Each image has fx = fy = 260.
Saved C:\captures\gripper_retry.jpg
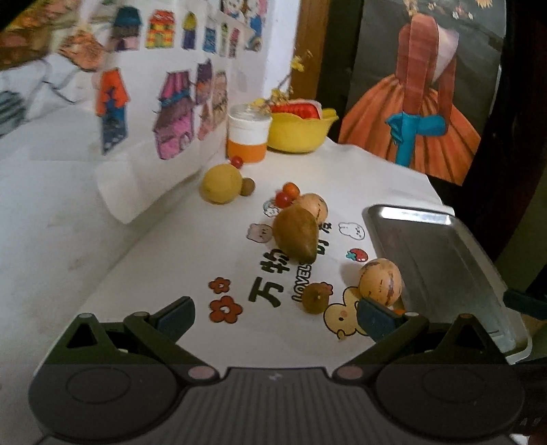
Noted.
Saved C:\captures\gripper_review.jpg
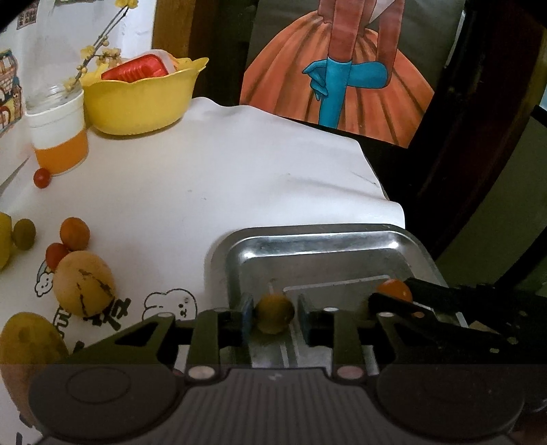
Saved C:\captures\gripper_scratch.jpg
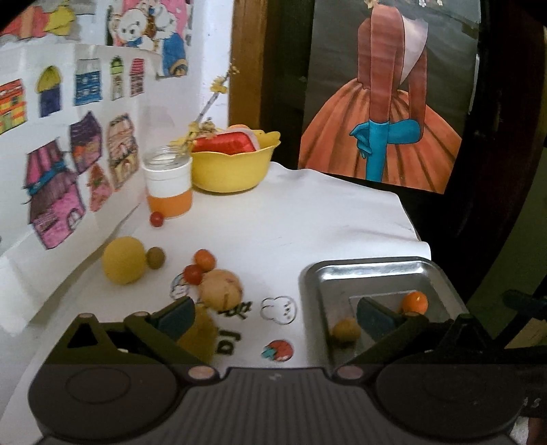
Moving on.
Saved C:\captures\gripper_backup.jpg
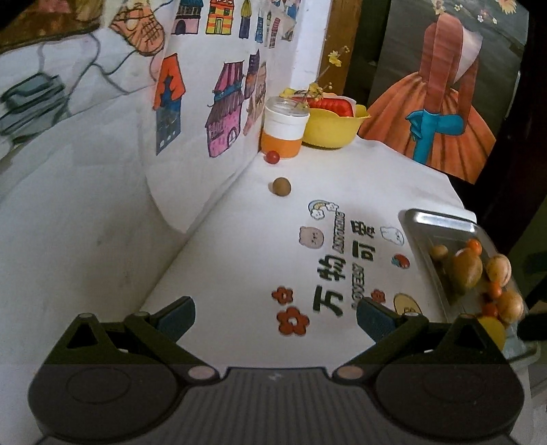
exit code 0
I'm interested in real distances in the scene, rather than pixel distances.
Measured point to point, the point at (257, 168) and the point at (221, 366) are 33.9 centimeters apart.
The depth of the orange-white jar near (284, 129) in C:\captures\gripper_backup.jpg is 42.8 centimeters.
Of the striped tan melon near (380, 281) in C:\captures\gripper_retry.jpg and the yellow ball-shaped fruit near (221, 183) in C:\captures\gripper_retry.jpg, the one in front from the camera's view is the striped tan melon.
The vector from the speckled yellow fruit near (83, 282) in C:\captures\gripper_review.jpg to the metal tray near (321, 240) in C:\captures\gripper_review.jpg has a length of 19.1 centimeters.
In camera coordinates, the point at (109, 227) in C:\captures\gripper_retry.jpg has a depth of 22.7 centimeters.
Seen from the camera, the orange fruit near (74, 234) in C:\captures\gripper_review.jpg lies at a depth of 15.8 centimeters.
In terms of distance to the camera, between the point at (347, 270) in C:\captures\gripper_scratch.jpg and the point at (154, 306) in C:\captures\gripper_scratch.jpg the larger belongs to the point at (347, 270) in C:\captures\gripper_scratch.jpg.
